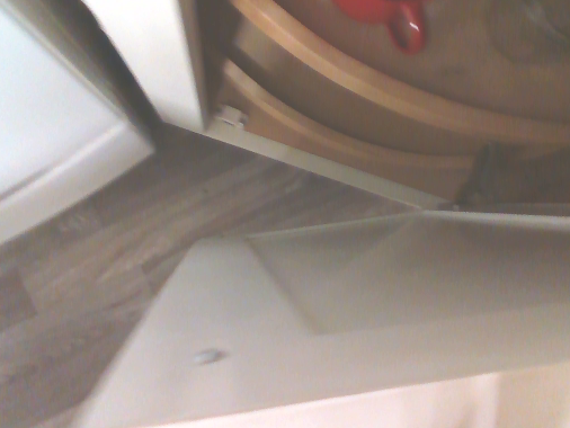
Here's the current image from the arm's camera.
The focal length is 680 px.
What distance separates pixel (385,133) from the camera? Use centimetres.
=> approx. 80.6 centimetres
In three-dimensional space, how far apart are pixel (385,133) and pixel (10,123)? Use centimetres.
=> approx. 46.5 centimetres
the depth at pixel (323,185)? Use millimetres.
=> approx. 939 millimetres
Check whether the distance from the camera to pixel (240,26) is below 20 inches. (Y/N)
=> N
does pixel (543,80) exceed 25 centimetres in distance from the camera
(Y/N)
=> Y
